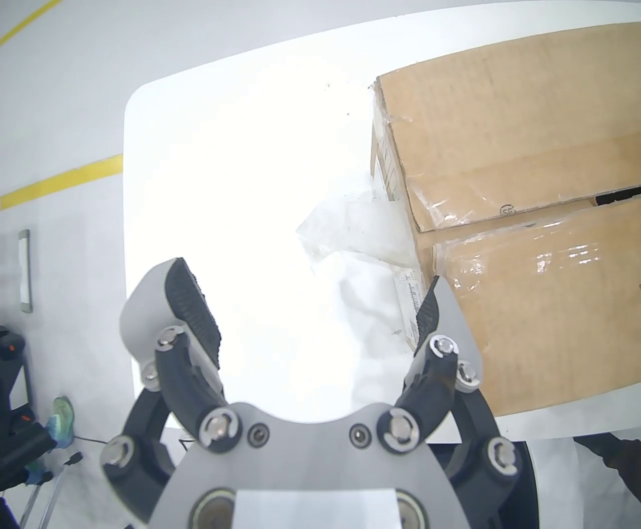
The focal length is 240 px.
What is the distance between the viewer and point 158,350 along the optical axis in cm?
7.9

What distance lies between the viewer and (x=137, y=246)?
0.39m

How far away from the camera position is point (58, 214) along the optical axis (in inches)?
48.18

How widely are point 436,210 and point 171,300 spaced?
0.523ft

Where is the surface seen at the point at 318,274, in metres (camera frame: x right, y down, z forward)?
(0.007, 0.010, 0.333)

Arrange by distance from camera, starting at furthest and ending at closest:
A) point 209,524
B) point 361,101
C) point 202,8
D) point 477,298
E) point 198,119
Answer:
point 202,8 → point 198,119 → point 361,101 → point 477,298 → point 209,524

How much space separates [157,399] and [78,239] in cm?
162.8

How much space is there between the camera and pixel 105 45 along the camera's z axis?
3.913ft

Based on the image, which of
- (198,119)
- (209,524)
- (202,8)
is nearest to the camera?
(209,524)

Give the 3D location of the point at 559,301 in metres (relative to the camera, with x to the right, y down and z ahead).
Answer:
(0.152, 0.021, 0.138)

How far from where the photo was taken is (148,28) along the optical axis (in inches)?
44.80

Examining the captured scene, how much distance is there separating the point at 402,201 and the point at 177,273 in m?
0.15

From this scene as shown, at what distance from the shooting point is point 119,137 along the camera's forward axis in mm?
1150

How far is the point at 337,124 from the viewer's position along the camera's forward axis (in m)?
0.33

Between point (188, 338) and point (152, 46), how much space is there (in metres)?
1.74

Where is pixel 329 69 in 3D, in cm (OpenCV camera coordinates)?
(2.3, -28.6, 33.5)

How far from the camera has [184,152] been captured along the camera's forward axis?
1.244 feet

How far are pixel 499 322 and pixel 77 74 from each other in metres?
2.17

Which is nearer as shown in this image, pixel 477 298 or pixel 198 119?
pixel 477 298

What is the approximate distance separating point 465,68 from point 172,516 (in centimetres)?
25.7

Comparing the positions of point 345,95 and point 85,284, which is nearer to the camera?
point 345,95

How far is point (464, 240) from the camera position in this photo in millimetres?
151

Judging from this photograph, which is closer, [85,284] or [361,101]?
[361,101]
